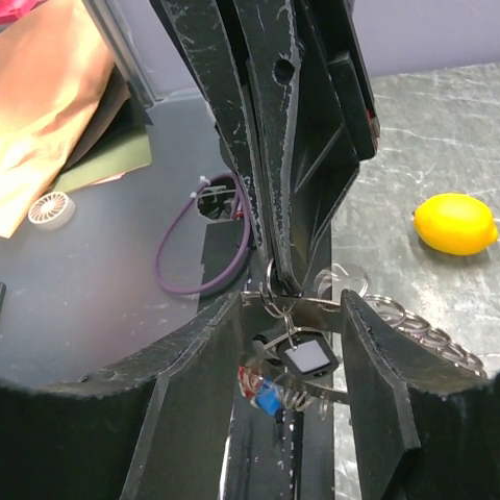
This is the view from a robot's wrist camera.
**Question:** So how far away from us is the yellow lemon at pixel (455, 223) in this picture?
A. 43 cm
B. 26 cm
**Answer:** A

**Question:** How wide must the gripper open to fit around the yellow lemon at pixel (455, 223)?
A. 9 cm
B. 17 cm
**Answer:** A

